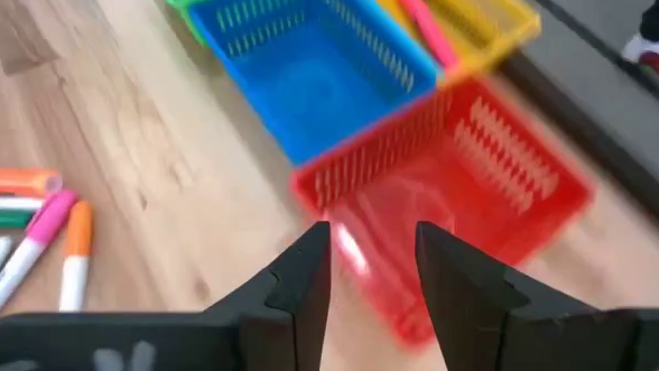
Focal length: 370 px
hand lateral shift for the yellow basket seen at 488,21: 117 mm to the right
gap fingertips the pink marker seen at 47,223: 233 mm
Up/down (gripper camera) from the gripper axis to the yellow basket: Up
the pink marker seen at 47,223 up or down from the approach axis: Down
